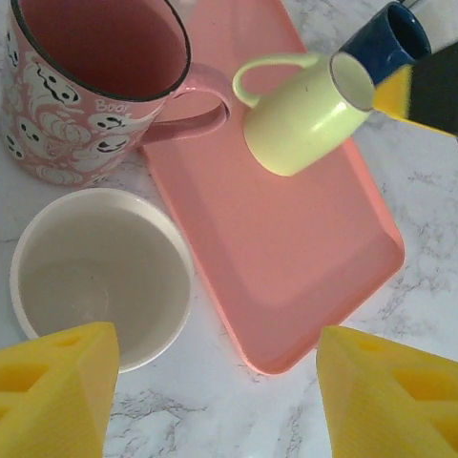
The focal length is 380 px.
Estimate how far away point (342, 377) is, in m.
0.078
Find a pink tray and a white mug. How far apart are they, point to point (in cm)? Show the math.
Pink tray: at (291, 252), depth: about 35.7 cm
White mug: at (100, 257), depth: about 23.2 cm
Difference in the image plane: about 14.4 cm
Depth difference = 35.7 - 23.2 = 12.5 cm
Straight-line distance = sqrt(difference in the image plane^2 + depth difference^2) = sqrt(14.4^2 + 12.5^2) = 19.1 cm
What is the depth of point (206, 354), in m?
0.285
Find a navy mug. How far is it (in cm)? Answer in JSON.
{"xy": [391, 42], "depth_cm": 43.1}
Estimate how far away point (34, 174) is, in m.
0.247
